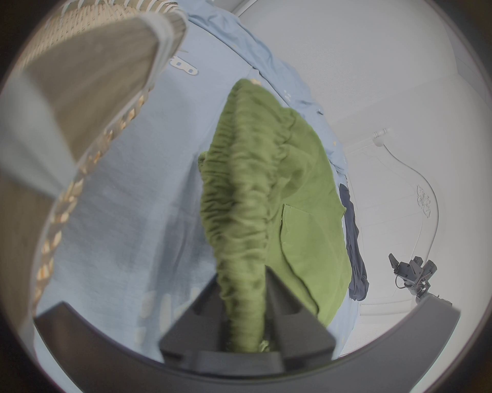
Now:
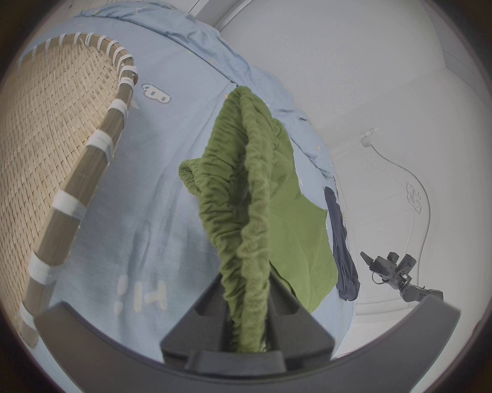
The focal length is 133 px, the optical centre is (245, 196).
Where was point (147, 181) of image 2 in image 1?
[177, 158]
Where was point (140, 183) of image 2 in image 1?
[167, 159]
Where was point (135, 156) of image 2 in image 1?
[161, 125]
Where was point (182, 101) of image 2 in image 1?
[211, 76]
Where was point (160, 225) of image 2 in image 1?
[195, 216]
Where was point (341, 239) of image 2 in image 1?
[353, 238]
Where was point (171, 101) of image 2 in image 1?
[199, 75]
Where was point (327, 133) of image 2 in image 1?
[339, 130]
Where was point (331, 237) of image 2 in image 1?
[345, 235]
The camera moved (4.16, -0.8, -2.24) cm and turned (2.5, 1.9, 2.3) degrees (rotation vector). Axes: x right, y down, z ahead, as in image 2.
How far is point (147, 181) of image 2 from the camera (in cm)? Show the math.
Match in image 1: (177, 158)
Lens distortion: too large to triangulate
Depth by eye: about 11.2 cm
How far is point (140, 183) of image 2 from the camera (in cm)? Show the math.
Match in image 1: (167, 159)
Lens distortion: too large to triangulate
Depth by eye: about 10.6 cm
